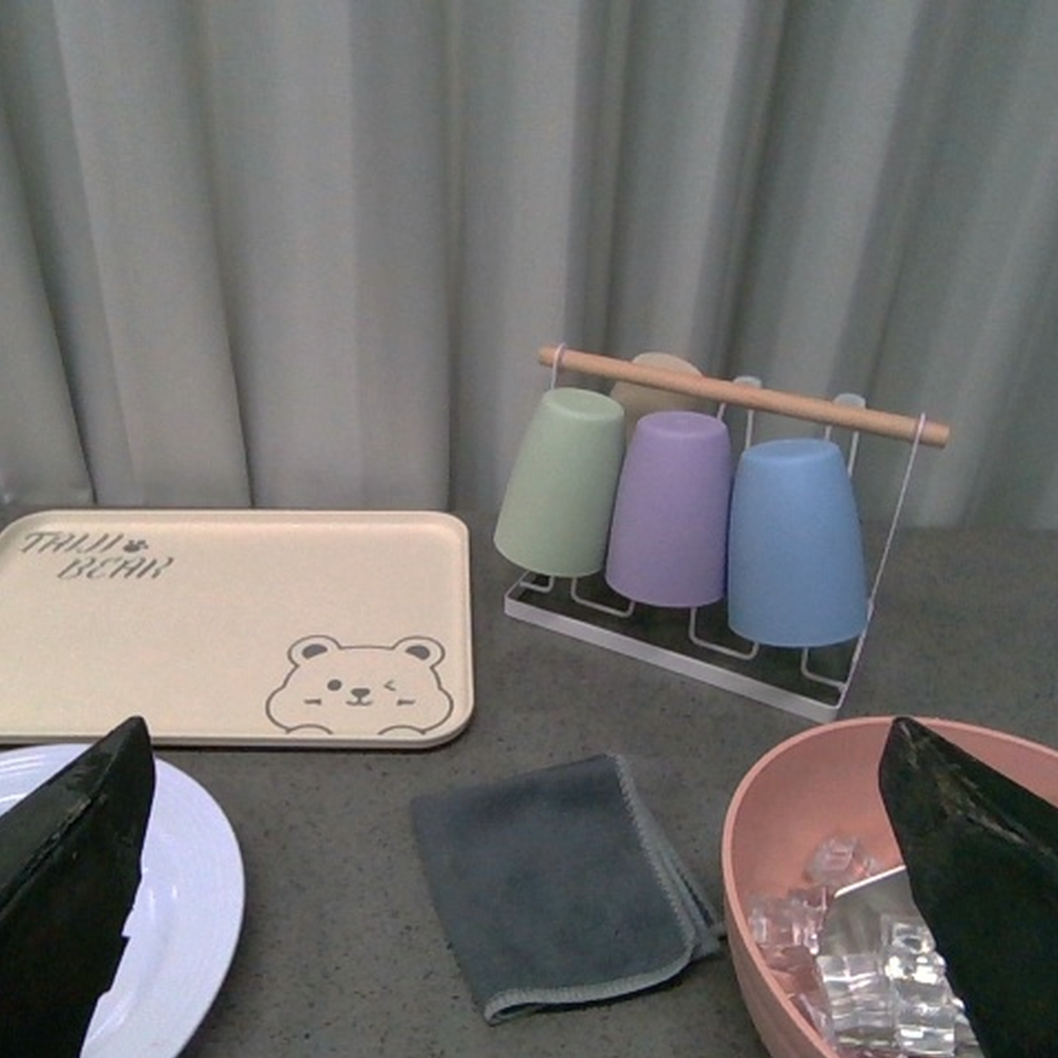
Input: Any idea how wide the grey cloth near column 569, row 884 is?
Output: Probably around 12cm.
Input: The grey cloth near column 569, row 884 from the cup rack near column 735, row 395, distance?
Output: 31cm or so.
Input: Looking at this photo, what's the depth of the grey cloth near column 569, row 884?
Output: 43cm, roughly.
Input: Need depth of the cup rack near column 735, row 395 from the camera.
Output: 55cm.
